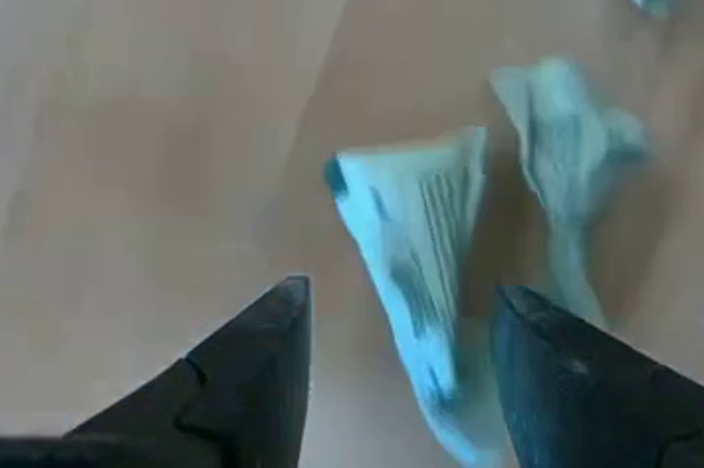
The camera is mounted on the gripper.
the paper @ (x=582, y=139) z-depth: 10.5 centimetres
the paper @ (x=582, y=139) L/R: right
the paper @ (x=582, y=139) above/below tool axis (wrist cam): up 2.9 centimetres
